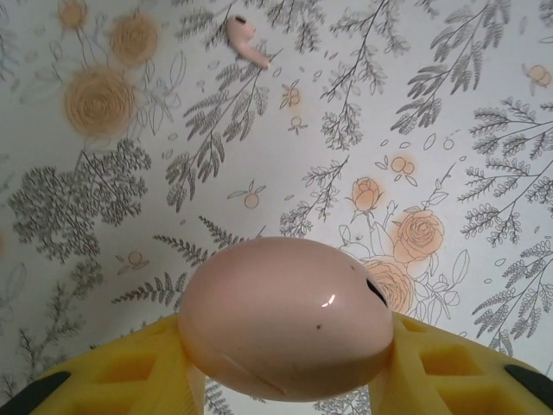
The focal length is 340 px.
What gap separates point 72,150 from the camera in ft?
0.63

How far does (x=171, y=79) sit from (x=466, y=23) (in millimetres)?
177

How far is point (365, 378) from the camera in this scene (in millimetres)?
70

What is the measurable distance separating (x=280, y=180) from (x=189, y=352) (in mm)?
132

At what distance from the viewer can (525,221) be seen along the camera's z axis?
196mm

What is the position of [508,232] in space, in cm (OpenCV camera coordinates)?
(13.4, 1.4, 19.6)

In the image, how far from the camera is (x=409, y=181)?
0.640 feet

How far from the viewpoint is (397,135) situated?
0.20 m

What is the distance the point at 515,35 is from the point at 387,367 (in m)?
0.22

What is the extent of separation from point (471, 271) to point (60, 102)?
0.843 feet

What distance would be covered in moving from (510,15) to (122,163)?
0.802ft

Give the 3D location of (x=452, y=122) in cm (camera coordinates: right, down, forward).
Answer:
(10.2, -5.0, 19.6)

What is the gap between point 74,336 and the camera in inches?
7.42

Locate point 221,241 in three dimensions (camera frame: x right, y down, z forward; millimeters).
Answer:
(-33, 19, 192)

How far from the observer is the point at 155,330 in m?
0.08

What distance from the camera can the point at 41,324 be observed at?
18.8 centimetres

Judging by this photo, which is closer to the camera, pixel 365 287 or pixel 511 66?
pixel 365 287

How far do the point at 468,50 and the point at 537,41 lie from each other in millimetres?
42

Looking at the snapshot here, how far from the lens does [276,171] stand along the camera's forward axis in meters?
0.19

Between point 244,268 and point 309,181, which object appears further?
point 309,181
